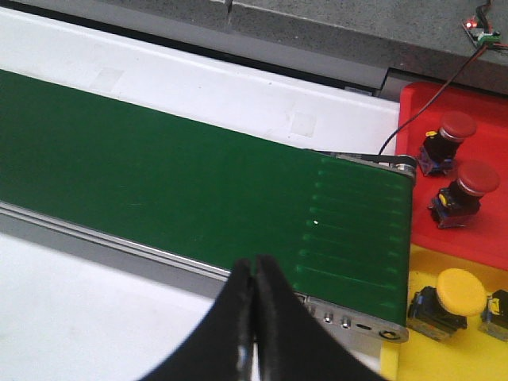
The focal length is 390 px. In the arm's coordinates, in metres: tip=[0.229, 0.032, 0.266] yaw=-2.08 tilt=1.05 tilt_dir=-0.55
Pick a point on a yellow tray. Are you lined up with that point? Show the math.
Yellow tray: at (468, 358)
Where the gripper would land if lowered vertically: below the image
Gap right in the image ≈ 0.199 m
Gap up in the image ≈ 0.050 m
Image right, in the arm's axes = (cos(yaw), sin(yaw)) = (cos(-2.08), sin(-2.08)) = (-0.487, -0.873)
Image up, in the arm's axes = (-sin(yaw), cos(yaw)) = (0.873, -0.487)
Move = gap right × image right + gap up × image up = 0.199 × (-0.487, -0.873) + 0.050 × (0.873, -0.487) = (-0.053, -0.198) m
Target = tip + move = (0.229, 0.032) + (-0.053, -0.198) = (0.176, -0.166) m
Length of the move = √((-0.053)² + (-0.198)²) = 0.205 m
Lined up (within 0.02 m)? 0.205 ≥ 0.02, so no
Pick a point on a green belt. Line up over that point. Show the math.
Green belt: at (198, 183)
Where the gripper would land if lowered vertically: below the image
Gap right in the image ≈ -0.044 m
Gap up in the image ≈ 0.177 m
Image right, in the arm's axes = (cos(yaw), sin(yaw)) = (cos(-2.08), sin(-2.08)) = (-0.487, -0.873)
Image up, in the arm's axes = (-sin(yaw), cos(yaw)) = (0.873, -0.487)
Move = gap right × image right + gap up × image up = -0.044 × (-0.487, -0.873) + 0.177 × (0.873, -0.487) = (0.176, -0.048) m
Target = tip + move = (0.229, 0.032) + (0.176, -0.048) = (0.405, -0.016) m
Length of the move = √(0.176² + (-0.048)²) = 0.182 m
Already lined up (within 0.02 m)? 0.182 ≥ 0.02, so no
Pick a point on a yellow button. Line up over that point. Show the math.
Yellow button: at (453, 298)
Where the gripper would land if lowered vertically: below the image
Gap right in the image ≈ 0.159 m
Gap up in the image ≈ 0.073 m
Image right, in the arm's axes = (cos(yaw), sin(yaw)) = (cos(-2.08), sin(-2.08)) = (-0.487, -0.873)
Image up, in the arm's axes = (-sin(yaw), cos(yaw)) = (0.873, -0.487)
Move = gap right × image right + gap up × image up = 0.159 × (-0.487, -0.873) + 0.073 × (0.873, -0.487) = (-0.014, -0.174) m
Target = tip + move = (0.229, 0.032) + (-0.014, -0.174) = (0.215, -0.142) m
Length of the move = √((-0.014)² + (-0.174)²) = 0.175 m
Already lined up (within 0.02 m)? 0.175 ≥ 0.02, so no
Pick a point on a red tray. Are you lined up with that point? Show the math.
Red tray: at (476, 230)
Where the gripper would land if lowered vertically: below the image
Gap right in the image ≈ 0.251 m
Gap up in the image ≈ 0.179 m
Image right, in the arm's axes = (cos(yaw), sin(yaw)) = (cos(-2.08), sin(-2.08)) = (-0.487, -0.873)
Image up, in the arm's axes = (-sin(yaw), cos(yaw)) = (0.873, -0.487)
Move = gap right × image right + gap up × image up = 0.251 × (-0.487, -0.873) + 0.179 × (0.873, -0.487) = (0.034, -0.306) m
Target = tip + move = (0.229, 0.032) + (0.034, -0.306) = (0.263, -0.274) m
Length of the move = √(0.034² + (-0.306)²) = 0.308 m
Lined up (within 0.02 m)? 0.308 ≥ 0.02, so no
